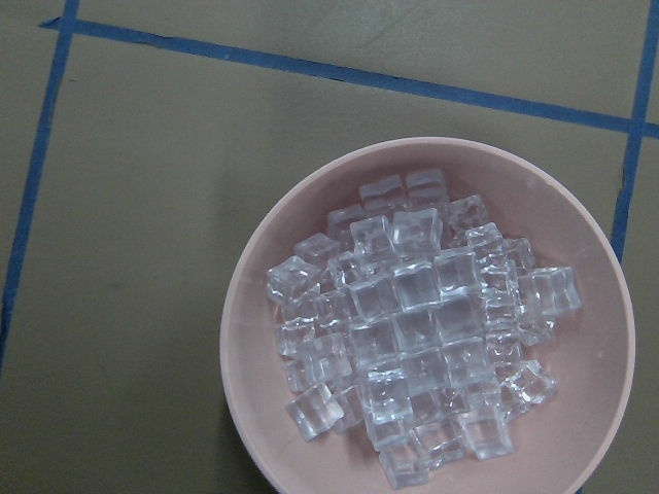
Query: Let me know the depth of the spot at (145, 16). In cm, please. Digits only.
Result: 33.0
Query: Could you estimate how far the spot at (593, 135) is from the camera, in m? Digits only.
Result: 0.332
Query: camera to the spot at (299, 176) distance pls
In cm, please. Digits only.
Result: 32.9
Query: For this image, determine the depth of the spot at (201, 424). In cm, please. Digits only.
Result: 32.6
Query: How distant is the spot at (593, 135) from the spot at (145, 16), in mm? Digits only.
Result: 322
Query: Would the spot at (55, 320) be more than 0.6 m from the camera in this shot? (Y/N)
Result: N.
